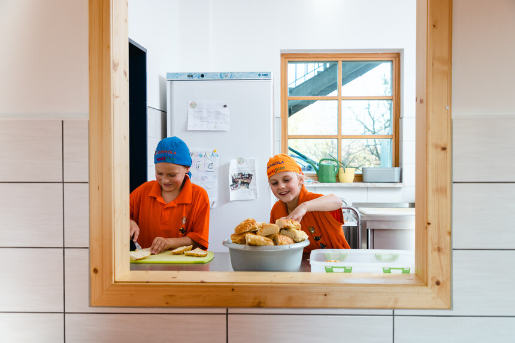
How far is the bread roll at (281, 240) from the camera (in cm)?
113.0
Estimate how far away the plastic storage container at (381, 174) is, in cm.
315.4
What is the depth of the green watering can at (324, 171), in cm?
317.0
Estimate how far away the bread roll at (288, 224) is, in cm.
120.8
